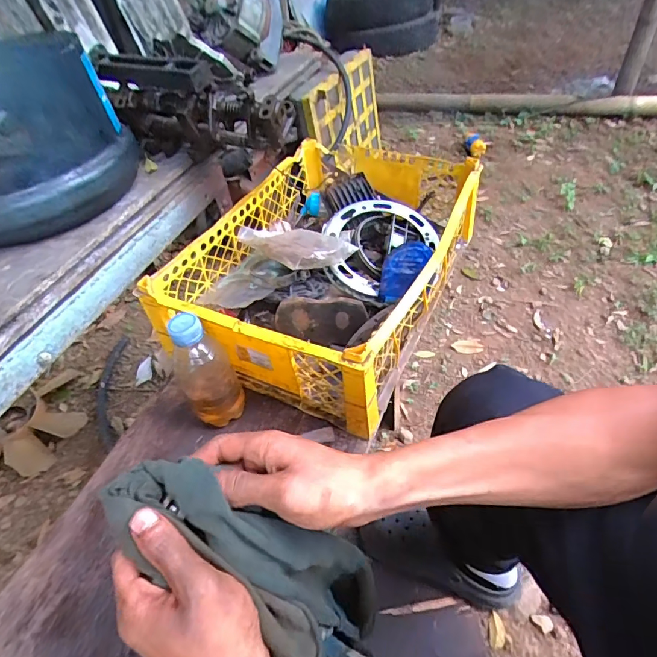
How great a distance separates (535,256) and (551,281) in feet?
0.356

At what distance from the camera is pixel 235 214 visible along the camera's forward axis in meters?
0.638

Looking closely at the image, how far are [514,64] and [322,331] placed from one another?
4.704 ft

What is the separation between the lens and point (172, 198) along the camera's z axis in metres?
0.595

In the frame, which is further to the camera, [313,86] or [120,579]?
[313,86]

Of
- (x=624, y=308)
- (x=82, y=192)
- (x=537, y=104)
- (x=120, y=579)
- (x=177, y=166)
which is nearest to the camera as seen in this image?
(x=120, y=579)

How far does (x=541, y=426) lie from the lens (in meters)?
0.325

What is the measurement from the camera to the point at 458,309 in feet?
3.829

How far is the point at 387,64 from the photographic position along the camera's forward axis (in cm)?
185.2

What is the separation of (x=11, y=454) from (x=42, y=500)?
0.422 ft

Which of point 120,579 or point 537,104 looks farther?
point 537,104

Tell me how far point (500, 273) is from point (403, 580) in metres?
0.817

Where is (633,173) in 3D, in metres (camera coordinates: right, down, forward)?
(0.885, -0.450, 1.275)

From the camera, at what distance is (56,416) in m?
1.054

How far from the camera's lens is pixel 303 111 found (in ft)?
3.693

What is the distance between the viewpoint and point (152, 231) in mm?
562

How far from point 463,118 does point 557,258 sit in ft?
2.298

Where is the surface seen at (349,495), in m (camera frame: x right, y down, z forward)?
(0.014, 0.111, 0.292)

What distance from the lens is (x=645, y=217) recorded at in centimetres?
118.1

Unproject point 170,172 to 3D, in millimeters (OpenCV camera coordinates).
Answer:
(-215, -212, 599)

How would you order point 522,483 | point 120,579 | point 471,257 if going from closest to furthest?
point 120,579 < point 522,483 < point 471,257

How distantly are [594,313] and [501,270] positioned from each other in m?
0.253

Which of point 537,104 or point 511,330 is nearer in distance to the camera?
point 511,330
